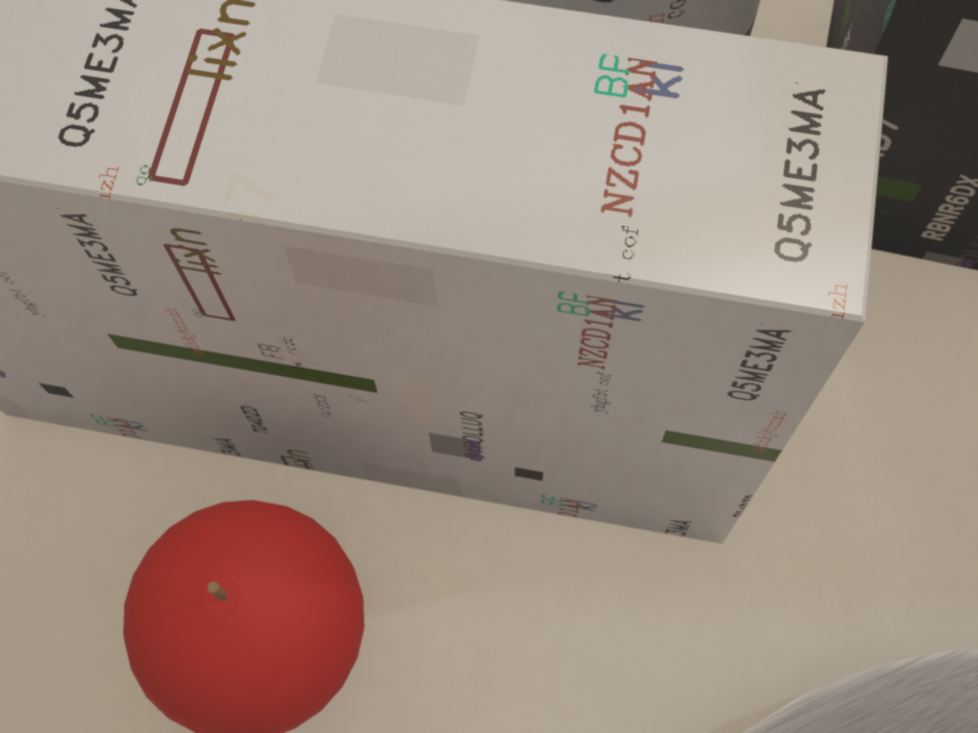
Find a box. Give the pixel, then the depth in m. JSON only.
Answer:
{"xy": [435, 242], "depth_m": 0.218}

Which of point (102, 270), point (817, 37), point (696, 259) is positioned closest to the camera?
point (696, 259)

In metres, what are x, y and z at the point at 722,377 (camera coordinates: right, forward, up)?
(0.045, 0.245, -0.002)

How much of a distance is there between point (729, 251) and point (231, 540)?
0.148 m

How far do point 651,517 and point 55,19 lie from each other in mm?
196

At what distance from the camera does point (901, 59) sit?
0.999 feet

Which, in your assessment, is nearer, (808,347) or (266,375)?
(808,347)

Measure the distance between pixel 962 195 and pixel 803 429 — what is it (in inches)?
3.12

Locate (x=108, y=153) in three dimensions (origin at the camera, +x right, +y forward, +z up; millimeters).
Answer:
(-68, 226, 38)

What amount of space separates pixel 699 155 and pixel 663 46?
2.4 centimetres

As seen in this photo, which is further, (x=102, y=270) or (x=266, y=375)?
(x=266, y=375)

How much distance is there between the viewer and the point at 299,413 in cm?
31.7

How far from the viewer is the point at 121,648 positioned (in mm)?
347

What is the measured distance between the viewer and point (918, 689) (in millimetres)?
320

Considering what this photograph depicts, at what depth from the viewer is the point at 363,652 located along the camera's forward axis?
0.345m

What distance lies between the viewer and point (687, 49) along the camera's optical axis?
0.761 ft

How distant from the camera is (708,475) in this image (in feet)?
0.987

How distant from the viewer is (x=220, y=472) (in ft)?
1.198
